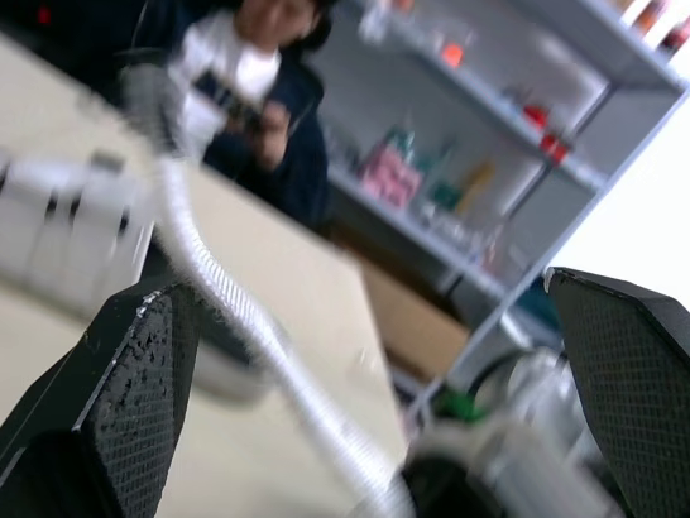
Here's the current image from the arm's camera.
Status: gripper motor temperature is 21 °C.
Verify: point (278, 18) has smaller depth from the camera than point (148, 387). No.
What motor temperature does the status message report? The reported gripper motor temperature is 21 °C.
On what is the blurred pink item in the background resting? On a grey shelf
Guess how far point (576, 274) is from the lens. 9.7 centimetres.
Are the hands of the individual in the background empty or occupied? The hands are occupied, as they are holding a dark object.
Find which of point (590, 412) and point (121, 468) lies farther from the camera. Point (590, 412).
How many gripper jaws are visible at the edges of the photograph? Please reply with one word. Two
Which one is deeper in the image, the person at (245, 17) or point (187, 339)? The person at (245, 17).
